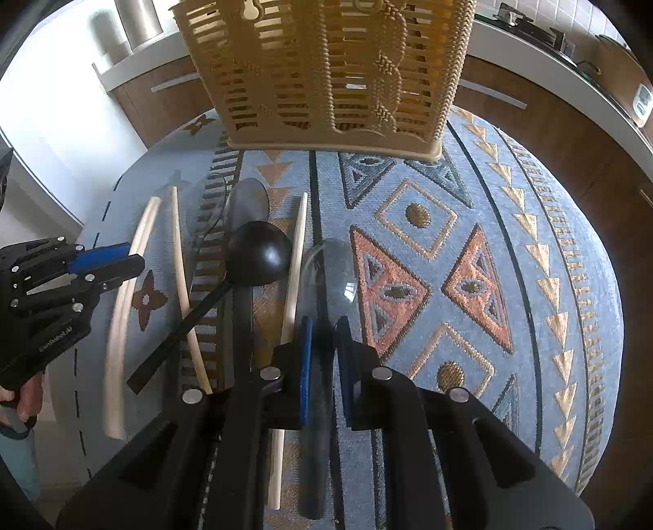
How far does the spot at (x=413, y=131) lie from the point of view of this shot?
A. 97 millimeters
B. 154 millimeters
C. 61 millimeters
B
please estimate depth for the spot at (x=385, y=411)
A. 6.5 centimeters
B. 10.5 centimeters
A
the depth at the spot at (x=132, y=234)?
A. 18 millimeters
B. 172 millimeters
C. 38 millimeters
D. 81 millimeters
B
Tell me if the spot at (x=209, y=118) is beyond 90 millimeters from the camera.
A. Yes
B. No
A
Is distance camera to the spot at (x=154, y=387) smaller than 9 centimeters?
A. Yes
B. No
B
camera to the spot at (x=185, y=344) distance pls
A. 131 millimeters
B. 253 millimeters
A
